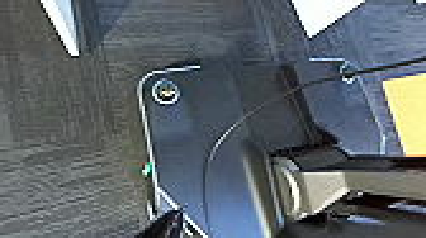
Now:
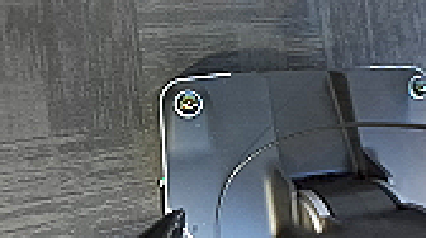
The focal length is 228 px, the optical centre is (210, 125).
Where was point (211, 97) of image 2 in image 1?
[186, 87]
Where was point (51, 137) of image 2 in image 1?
[15, 150]
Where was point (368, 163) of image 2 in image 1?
[322, 134]
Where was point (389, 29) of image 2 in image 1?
[319, 38]
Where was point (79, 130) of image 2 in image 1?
[47, 140]
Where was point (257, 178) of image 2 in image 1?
[235, 155]
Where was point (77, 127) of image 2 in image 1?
[44, 137]
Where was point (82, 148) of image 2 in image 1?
[51, 158]
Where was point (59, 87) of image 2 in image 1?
[22, 97]
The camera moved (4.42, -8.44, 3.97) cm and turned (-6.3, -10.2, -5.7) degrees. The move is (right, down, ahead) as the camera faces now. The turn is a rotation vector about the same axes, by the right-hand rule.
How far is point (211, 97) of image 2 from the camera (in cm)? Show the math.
Same point in image 1: (186, 87)
Lens distortion: small
With the camera's turn undone = (186, 87) rotated by (6.3, 10.2, 5.7) degrees = (232, 60)
Disparity in y = 60 - 97 = -37 px
Pixels from centre = 60 - 125 = -65 px
Depth = (focal length * move down - pixels from centre * move ahead) / disparity = (228 * (-8.44) - (-65) * 3.97) / (-37) = (-1924.32 - (-258.05)) / (-37) = -1666.27 / (-37) = 45.0 cm
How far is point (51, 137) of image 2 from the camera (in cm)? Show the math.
Same point in image 1: (15, 150)
Lens distortion: small
With the camera's turn undone = (15, 150) rotated by (6.3, 10.2, 5.7) degrees = (77, 108)
Disparity in y = 108 - 137 = -29 px
Pixels from centre = 108 - 125 = -17 px
Depth = (focal length * move down - pixels from centre * move ahead) / disparity = (228 * (-8.44) - (-17) * 3.97) / (-29) = (-1924.32 - (-67.49)) / (-29) = -1856.83 / (-29) = 64.0 cm
